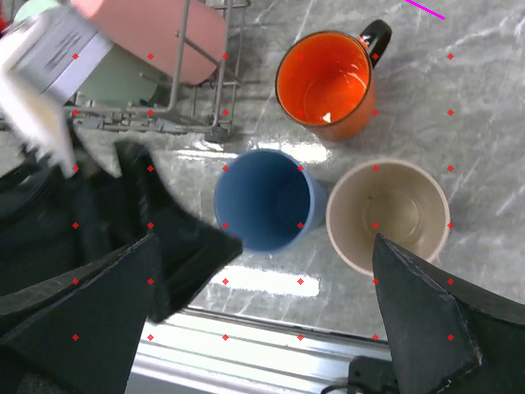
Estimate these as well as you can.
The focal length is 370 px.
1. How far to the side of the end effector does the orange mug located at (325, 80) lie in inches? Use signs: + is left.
-2.2
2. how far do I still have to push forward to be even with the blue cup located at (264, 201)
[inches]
6.6
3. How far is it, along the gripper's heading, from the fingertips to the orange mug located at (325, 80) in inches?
11.0
